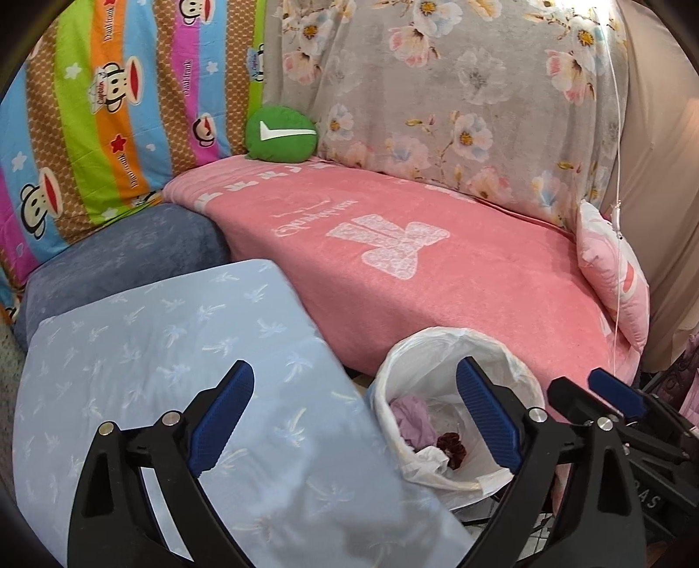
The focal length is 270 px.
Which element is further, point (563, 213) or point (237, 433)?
point (563, 213)

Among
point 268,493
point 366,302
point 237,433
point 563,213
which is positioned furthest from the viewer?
point 563,213

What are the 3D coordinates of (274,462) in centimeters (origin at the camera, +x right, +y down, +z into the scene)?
(-9.0, 19.5, 24.1)

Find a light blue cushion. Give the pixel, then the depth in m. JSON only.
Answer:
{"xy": [175, 350], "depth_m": 0.337}

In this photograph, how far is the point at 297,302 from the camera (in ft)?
1.53

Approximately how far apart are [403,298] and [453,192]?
2.275ft

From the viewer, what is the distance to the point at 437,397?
0.49 metres

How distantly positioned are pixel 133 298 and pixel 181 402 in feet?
0.93

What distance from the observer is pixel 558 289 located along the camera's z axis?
1.606 feet

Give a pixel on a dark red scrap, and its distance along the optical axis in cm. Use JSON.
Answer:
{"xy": [450, 441], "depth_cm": 41.5}

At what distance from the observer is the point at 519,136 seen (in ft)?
2.20

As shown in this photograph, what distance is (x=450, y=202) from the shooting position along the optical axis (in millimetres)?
832

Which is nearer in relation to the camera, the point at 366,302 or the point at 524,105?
the point at 366,302

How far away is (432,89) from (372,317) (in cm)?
83.2

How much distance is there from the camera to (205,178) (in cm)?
85.4

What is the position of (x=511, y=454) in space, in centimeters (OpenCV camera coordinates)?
(4.8, 5.2, 6.0)

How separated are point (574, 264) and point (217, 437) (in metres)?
0.87

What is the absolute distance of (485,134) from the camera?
29.11 inches

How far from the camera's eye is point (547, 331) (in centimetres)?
39.2
